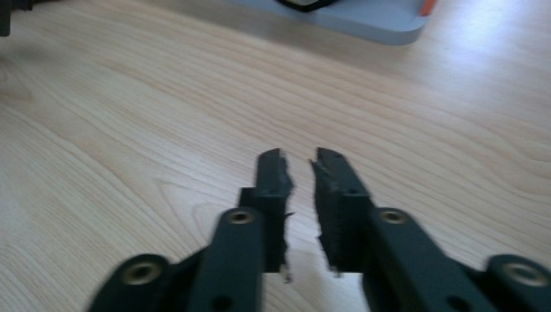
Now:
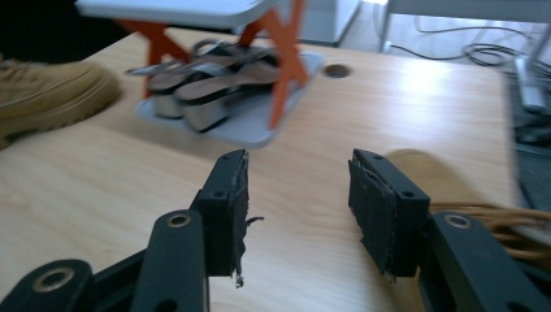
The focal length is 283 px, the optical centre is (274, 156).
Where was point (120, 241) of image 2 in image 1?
[181, 166]
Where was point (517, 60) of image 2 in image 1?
out of view
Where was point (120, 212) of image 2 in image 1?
[177, 119]
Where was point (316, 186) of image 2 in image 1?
[530, 111]
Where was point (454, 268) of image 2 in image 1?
on the gripper
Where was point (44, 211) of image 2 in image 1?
[54, 105]
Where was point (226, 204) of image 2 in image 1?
on the gripper
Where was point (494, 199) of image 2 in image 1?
out of view
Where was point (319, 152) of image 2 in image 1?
[514, 59]
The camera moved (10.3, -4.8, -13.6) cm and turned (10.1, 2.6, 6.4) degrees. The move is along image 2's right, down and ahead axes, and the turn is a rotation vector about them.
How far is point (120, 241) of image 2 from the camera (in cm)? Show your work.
Same point in image 1: (181, 166)
Lens distortion: small
Without the rotation = (181, 166) rotated by (-10.1, -2.6, -6.4) degrees = (169, 229)
Parallax in x = 169 − 120 = 49 px
Pixels from centre = 169 − 274 = -105 px
Depth = (focal length × move right − pixels from centre × move ahead) ÷ parallax = (283 × 10.3 − (-105) × (-13.6)) ÷ 49 = (2914.9 − 1428) ÷ 49 = 1486.9 ÷ 49 = 30.3 cm
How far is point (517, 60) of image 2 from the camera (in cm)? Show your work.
Same point in image 1: out of view, so can't triangulate
Estimated depth ≈ 152.7 cm
